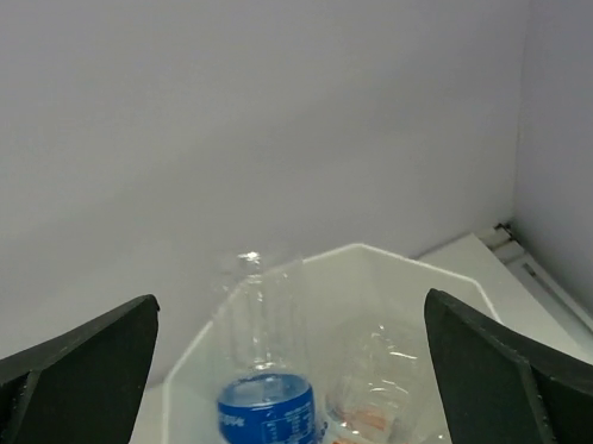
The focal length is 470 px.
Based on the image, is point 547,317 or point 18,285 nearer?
point 18,285

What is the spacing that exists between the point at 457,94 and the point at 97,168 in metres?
0.371

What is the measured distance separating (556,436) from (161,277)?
1.645 feet

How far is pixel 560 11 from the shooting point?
0.414 meters

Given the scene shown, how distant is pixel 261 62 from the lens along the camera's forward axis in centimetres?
41.8

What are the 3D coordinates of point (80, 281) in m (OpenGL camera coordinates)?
(-0.229, -0.063, -0.500)

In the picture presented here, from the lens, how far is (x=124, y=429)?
12.1cm

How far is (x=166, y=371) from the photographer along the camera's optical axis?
0.631 m

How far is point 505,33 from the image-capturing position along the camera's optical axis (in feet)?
1.552

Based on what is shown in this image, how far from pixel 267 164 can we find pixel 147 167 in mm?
117

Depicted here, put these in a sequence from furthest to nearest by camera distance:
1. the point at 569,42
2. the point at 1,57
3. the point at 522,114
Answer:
the point at 522,114 → the point at 569,42 → the point at 1,57

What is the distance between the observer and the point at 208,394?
0.309 m

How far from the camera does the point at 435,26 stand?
0.448 metres

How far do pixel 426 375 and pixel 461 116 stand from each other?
1.002 feet

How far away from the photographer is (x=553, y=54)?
446 mm

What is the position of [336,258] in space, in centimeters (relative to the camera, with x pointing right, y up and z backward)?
(2.9, -2.7, -33.9)

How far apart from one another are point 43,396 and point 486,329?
94mm

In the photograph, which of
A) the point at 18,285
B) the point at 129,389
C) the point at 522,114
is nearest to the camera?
the point at 129,389

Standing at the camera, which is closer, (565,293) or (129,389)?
(129,389)

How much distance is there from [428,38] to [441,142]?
127mm

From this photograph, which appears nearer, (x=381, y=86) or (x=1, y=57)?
(x=1, y=57)

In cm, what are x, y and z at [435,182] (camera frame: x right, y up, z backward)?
(17.1, 4.8, -57.7)

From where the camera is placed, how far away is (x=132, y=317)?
130mm
